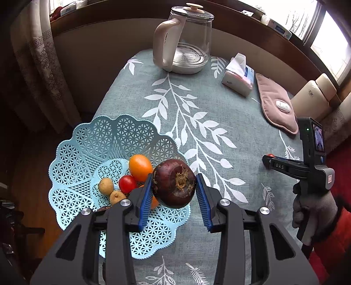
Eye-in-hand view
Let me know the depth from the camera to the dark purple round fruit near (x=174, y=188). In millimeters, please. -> 100 mm
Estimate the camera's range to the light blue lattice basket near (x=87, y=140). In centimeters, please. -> 19.1 cm
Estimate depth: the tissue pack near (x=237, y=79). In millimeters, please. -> 320 mm
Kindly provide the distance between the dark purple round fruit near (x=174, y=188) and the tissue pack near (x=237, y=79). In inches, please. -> 14.0 in
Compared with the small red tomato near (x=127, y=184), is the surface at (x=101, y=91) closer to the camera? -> no
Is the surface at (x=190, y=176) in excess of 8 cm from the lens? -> yes
